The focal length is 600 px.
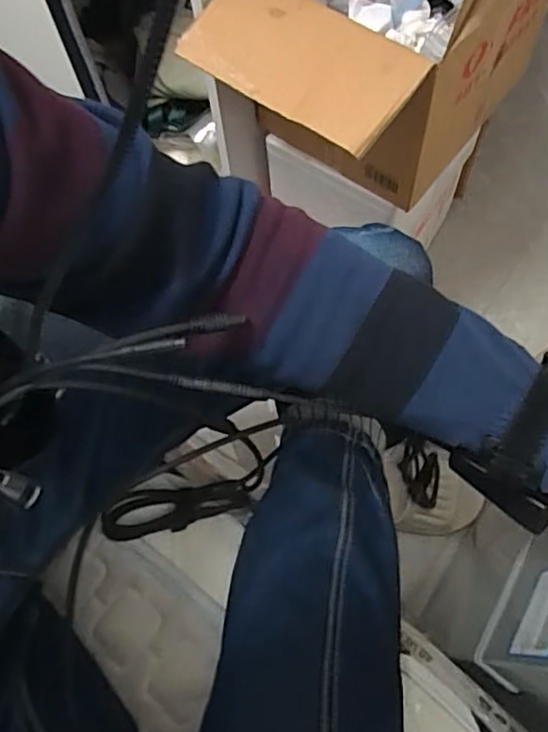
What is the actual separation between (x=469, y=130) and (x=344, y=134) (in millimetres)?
323

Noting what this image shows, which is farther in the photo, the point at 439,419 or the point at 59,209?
the point at 439,419

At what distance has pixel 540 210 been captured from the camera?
1280mm

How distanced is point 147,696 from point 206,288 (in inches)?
14.11

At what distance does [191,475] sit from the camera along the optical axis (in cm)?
62.7

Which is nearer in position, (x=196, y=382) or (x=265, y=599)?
(x=196, y=382)

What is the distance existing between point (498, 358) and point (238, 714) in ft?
0.98

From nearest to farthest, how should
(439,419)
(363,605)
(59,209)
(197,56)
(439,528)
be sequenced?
1. (59,209)
2. (439,419)
3. (363,605)
4. (197,56)
5. (439,528)

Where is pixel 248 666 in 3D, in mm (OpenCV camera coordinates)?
(-13, 205, 481)

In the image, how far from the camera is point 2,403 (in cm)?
31.9

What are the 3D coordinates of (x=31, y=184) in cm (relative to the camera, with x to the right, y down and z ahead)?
(-10.3, -8.1, 27.0)

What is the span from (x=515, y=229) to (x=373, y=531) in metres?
0.98

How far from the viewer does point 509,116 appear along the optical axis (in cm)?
131.7

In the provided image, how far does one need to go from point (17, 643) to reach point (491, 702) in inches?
14.27

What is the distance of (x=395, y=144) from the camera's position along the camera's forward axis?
0.67 metres

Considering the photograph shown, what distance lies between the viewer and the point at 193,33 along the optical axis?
0.60 metres

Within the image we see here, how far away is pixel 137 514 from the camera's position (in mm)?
587

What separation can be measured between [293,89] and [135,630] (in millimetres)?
497

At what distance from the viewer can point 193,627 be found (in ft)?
1.83

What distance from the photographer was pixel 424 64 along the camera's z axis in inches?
20.52

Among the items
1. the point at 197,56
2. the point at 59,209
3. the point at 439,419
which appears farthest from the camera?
the point at 197,56

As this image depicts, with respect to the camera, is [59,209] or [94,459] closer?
[59,209]

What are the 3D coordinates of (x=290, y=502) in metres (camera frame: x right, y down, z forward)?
(0.018, 0.110, 0.551)
